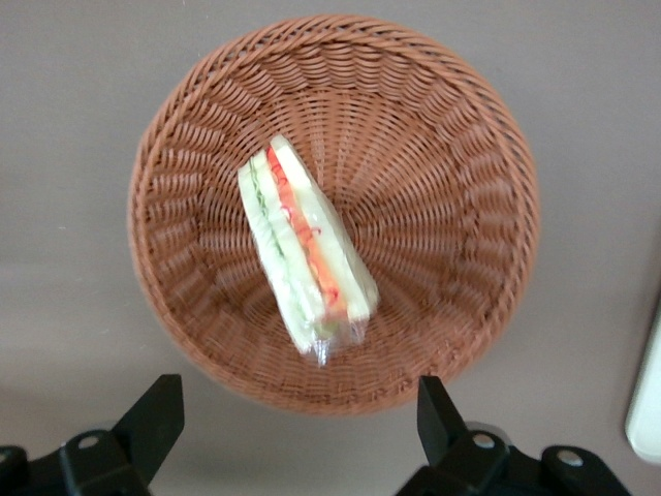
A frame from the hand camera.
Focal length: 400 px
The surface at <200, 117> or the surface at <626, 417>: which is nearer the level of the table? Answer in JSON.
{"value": "surface at <626, 417>"}

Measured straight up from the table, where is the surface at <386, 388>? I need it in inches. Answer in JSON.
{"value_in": 1.9}

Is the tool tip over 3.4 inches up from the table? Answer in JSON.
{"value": true}

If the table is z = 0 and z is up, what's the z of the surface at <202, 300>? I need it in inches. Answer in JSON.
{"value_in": 1.0}

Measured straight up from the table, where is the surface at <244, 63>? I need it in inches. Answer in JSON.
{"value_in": 2.3}

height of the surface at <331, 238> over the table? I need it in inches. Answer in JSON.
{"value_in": 3.8}

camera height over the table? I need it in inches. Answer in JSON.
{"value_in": 13.2}

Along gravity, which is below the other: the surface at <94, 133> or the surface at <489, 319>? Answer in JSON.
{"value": "surface at <94, 133>"}

